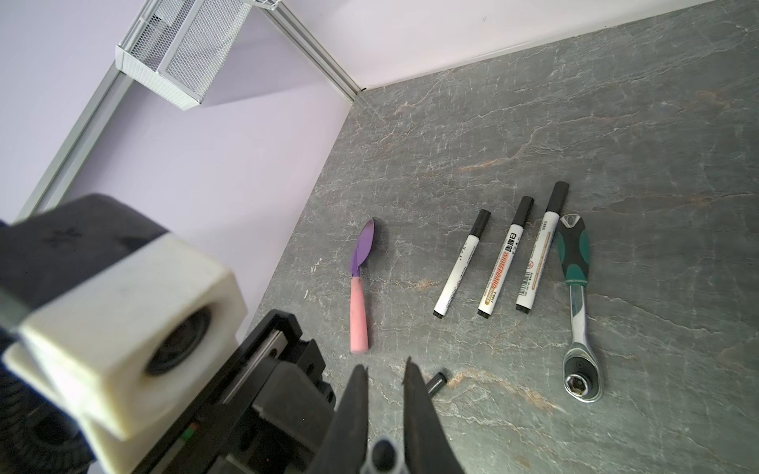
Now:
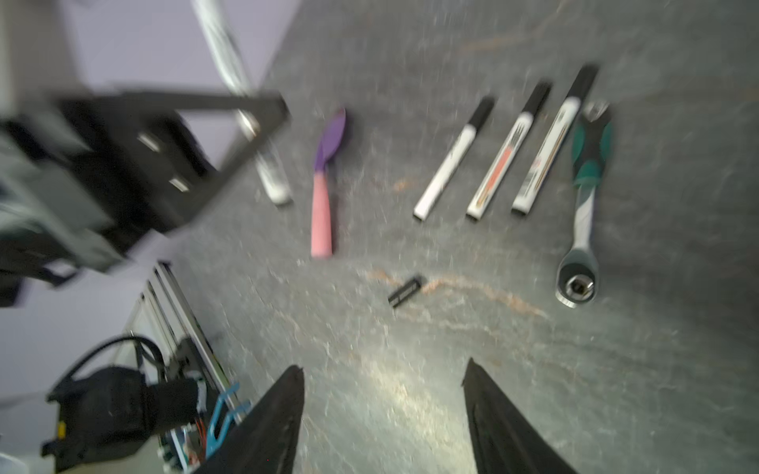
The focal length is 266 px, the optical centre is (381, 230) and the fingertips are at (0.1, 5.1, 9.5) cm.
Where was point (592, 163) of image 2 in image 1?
[576, 266]
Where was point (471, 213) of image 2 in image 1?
[482, 309]
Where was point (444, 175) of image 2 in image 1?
[457, 275]
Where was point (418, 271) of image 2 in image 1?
[444, 365]
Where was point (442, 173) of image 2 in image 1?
[455, 273]
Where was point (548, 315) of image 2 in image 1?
[565, 410]
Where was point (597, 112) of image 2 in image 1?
[573, 220]
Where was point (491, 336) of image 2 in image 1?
[516, 432]
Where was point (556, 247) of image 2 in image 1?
[561, 341]
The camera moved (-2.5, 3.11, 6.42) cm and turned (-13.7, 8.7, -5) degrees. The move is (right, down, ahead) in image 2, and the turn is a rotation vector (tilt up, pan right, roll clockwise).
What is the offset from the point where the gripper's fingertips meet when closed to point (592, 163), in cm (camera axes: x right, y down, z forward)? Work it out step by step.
Match in image 1: (576, 266)
Lens distortion: small
Without the rotation = (576, 266) rotated by (13.7, -8.7, 5) degrees = (517, 215)
Shift in x = 517 - 592 = -75 px
Pixels from centre = 517 - 381 = 136 px
Depth = (focal length * move right - pixels from centre * move ahead) / shift = (266 * (-2.5) - 136 * 6.42) / (-75) = (-665 - 873.12) / (-75) = -1538.12 / (-75) = 20.5 cm
Right of the camera: about 16.3 cm
Down from the camera: about -4.8 cm
Offset = (right, down, depth) - fingertips = (16.3, -4.8, 20.5) - (0.1, 5.1, 9.5) = (16.2, -9.9, 11.0) cm
Between the fingers? no
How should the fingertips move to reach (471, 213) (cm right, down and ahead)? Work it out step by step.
Match in image 1: (482, 309)
Lens distortion: small
Without the rotation = (482, 309) rotated by (13.7, -8.7, 5) degrees = (431, 247)
Shift in x = 431 - 471 = -40 px
Pixels from centre = 431 - 381 = 50 px
Depth = (focal length * move right - pixels from centre * move ahead) / shift = (266 * (-2.5) - 50 * 6.42) / (-40) = (-665 - 321) / (-40) = -986 / (-40) = 24.6 cm
Right of the camera = (x - centre x) * depth / focal length = (471 - 381) * 24.6 / 266 = 8.3 cm
Down from the camera = (y - centre y) * depth / focal length = (213 - 230) * 24.6 / 266 = -1.6 cm
Offset = (right, down, depth) - fingertips = (8.3, -1.6, 24.6) - (0.1, 5.1, 9.5) = (8.2, -6.7, 15.1) cm
Between the fingers? no
